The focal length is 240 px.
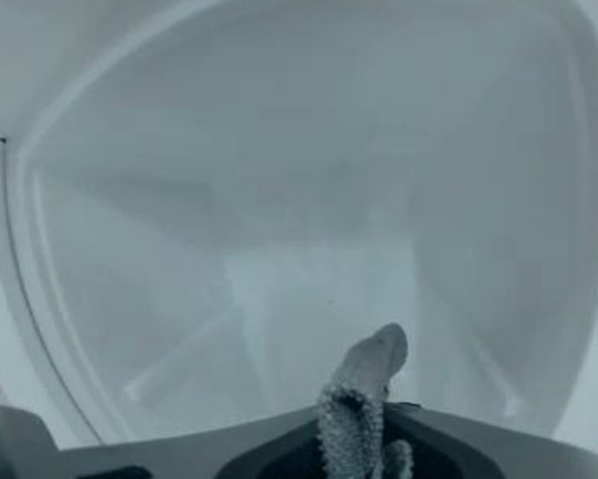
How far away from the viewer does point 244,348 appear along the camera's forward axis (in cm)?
24.5

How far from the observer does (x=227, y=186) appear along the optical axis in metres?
0.23

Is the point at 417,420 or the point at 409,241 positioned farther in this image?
the point at 409,241

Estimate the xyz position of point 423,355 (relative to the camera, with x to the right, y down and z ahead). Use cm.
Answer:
(11.9, 11.4, 19.7)

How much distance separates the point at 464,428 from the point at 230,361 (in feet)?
0.74

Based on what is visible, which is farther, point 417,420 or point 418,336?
point 418,336

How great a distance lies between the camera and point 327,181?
8.30 inches

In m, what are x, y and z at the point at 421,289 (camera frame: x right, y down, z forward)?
(0.111, 0.044, 0.197)

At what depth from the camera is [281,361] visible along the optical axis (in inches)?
9.46

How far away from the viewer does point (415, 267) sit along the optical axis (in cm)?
19.9

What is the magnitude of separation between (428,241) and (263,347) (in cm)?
19.7

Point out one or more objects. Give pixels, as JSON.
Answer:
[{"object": "grey knobbly cloth", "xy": [361, 422]}]

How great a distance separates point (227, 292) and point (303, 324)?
0.273 feet

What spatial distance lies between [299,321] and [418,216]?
15.2cm

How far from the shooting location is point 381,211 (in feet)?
0.67

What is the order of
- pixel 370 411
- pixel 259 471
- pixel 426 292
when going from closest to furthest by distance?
pixel 259 471
pixel 370 411
pixel 426 292

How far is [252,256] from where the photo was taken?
23.9 centimetres

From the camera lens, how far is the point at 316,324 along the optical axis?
228 mm
